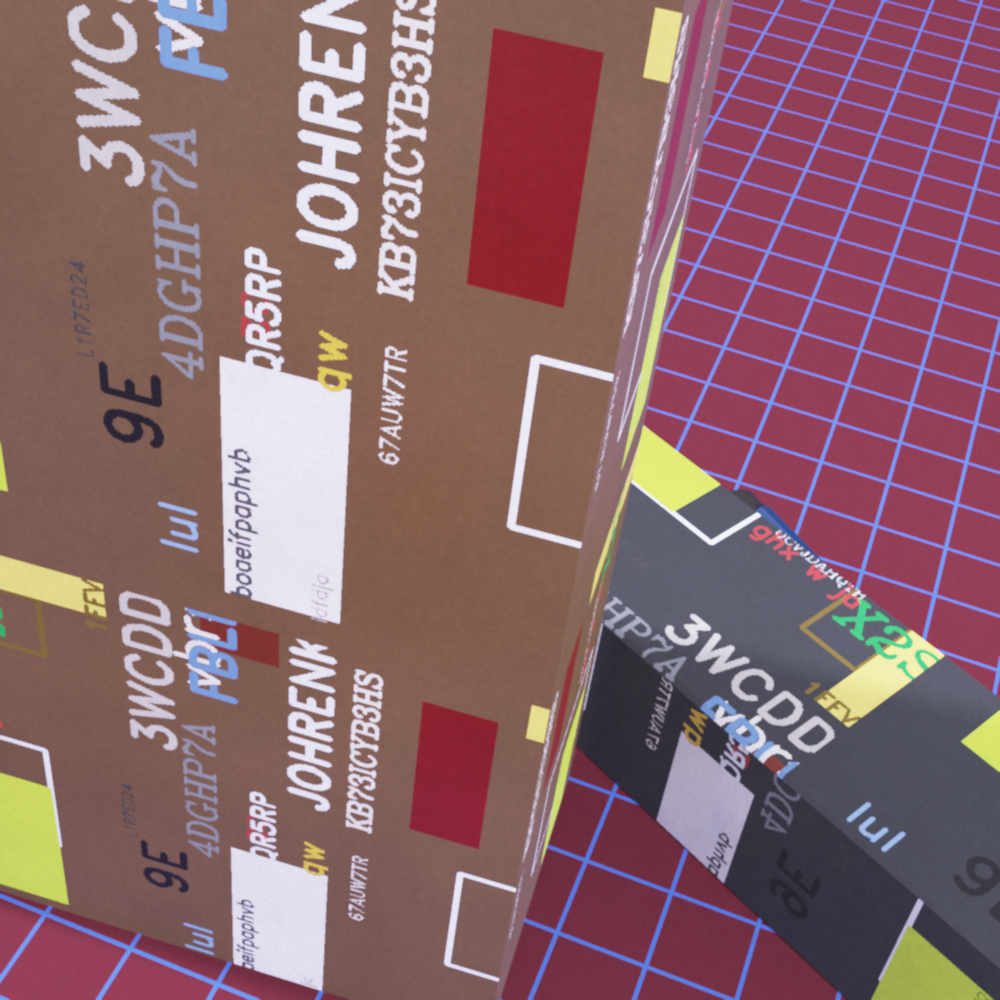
Find the distance between pixel (400, 997) and the camera. Give it in millimetres. 257 mm
Find the distance between pixel (961, 892) and the camera. Give it in millimetres. 247 mm
Find the distance between pixel (318, 442) and the camera. Give it in millimetres. 183 mm
Find the distance between pixel (226, 224) and the camera. Give it in millimetres. 166 mm
Find the distance between pixel (884, 994) and the camera. Give it in millimetres. 263 mm
Find the distance between pixel (805, 18) and the camera. Give it in millimetres. 548 mm
What is the depth value of pixel (328, 974)? Give it in millimetres. 259 mm
